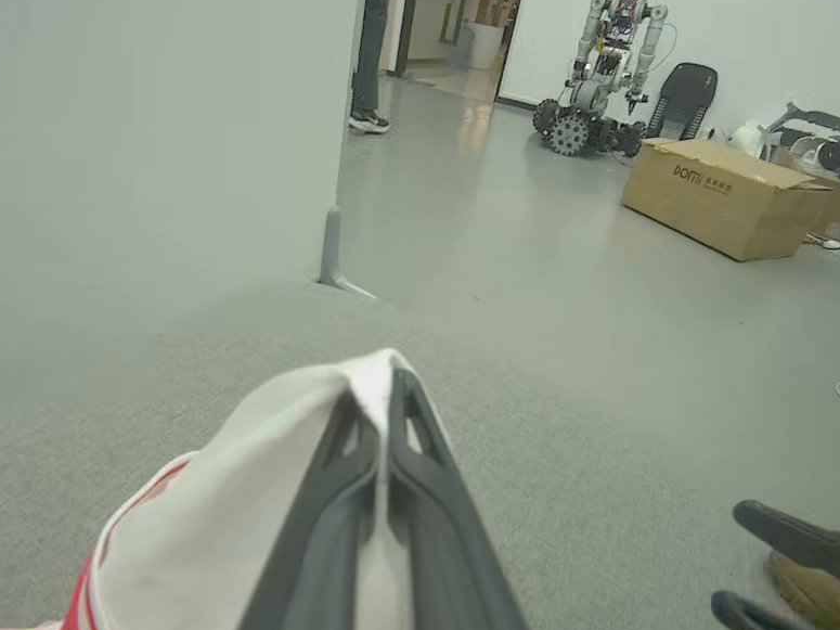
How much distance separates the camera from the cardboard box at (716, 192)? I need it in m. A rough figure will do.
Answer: 2.0 m.
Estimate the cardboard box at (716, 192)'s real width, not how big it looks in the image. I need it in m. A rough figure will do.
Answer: 0.4 m.
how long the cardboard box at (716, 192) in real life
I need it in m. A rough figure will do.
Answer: 0.7 m.
